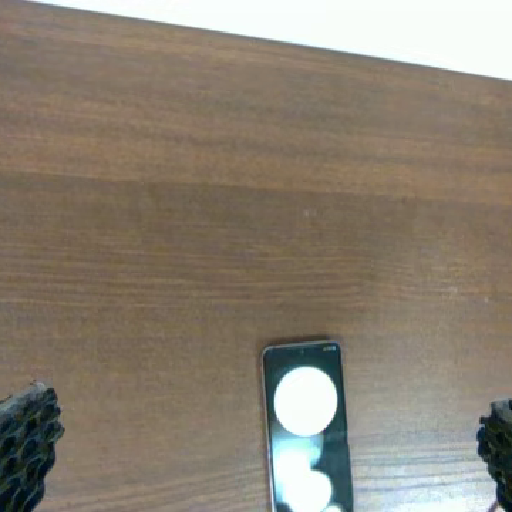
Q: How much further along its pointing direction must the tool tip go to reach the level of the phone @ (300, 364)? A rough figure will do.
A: Approx. 10 in.
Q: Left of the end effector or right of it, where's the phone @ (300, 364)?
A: Right.
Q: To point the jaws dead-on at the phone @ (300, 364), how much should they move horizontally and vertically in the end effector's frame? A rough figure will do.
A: Right: 1 in, then down: 7 in.
